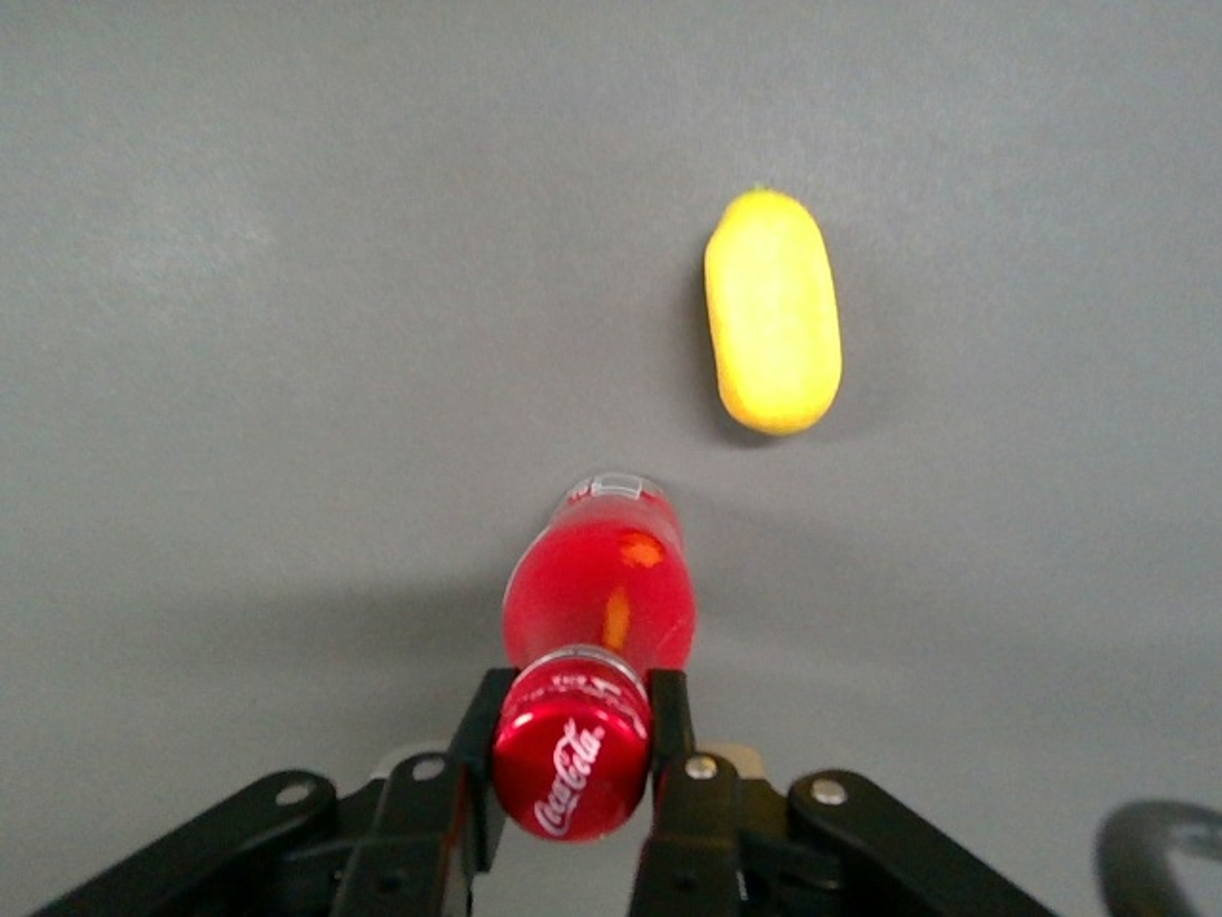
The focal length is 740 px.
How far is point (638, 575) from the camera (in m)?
0.170
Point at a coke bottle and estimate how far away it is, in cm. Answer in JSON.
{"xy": [594, 652], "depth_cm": 12.9}
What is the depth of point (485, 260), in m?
0.296
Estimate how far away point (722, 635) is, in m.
0.309
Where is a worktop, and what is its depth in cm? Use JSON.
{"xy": [287, 287], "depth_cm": 29.8}
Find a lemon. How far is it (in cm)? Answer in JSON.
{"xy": [776, 339], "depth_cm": 25.7}
